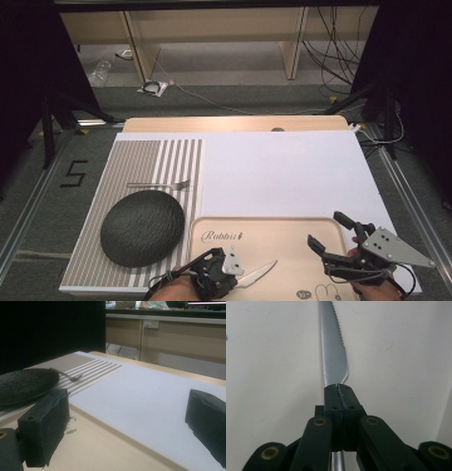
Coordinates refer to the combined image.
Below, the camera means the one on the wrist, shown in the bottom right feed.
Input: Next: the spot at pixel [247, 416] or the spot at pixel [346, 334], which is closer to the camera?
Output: The spot at pixel [247, 416].
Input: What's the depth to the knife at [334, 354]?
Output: Roughly 13.9 cm.
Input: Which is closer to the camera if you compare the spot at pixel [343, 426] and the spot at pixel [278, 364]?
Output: The spot at pixel [343, 426].
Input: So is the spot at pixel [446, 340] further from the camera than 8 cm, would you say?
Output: Yes.
